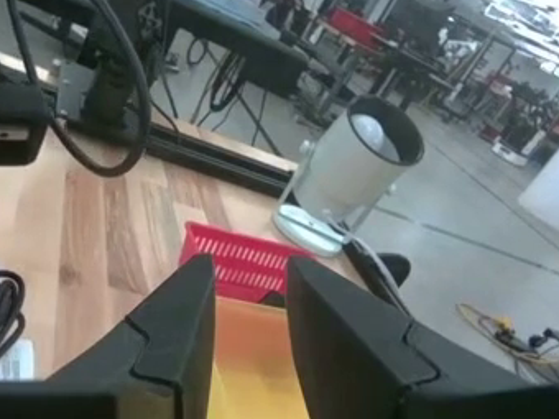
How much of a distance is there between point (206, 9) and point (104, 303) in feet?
2.927

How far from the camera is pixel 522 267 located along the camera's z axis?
430.6 cm

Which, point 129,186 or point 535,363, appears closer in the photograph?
point 129,186

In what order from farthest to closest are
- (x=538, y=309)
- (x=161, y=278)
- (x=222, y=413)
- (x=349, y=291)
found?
(x=538, y=309) > (x=161, y=278) > (x=222, y=413) > (x=349, y=291)

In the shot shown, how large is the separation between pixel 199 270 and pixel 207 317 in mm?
14

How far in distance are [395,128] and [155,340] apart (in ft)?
2.142

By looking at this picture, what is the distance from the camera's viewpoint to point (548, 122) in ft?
15.852

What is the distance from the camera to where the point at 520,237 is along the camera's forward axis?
4.804 meters

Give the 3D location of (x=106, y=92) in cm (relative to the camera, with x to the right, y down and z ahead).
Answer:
(-22.2, -14.9, 65.2)

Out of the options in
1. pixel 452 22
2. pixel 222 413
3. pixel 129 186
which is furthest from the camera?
pixel 452 22

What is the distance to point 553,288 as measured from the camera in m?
4.163

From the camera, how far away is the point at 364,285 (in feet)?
2.376

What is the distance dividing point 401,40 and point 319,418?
5181mm

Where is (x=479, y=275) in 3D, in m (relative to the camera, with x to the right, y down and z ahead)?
(1.298, 0.429, 3.773)

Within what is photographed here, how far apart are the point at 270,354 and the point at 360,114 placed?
13.46 inches

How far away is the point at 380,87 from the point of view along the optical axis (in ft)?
16.559

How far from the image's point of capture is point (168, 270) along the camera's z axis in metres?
0.518

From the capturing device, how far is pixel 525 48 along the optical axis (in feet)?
15.615

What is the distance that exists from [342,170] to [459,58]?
463.8 cm

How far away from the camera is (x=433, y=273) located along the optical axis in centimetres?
340.9

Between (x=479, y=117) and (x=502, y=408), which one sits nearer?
(x=502, y=408)

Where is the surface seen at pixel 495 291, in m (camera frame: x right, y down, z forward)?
(1.360, 0.520, 3.669)
